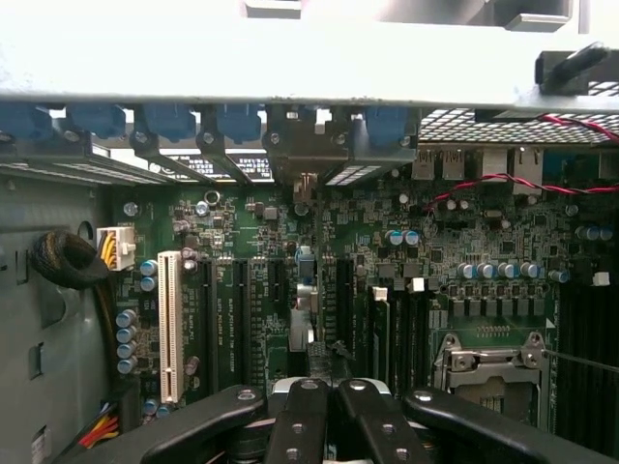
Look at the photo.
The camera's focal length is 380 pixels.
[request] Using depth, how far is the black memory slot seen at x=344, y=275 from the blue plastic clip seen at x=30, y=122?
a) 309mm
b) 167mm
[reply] b
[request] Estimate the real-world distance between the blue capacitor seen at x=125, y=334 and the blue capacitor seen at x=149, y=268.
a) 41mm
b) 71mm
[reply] a
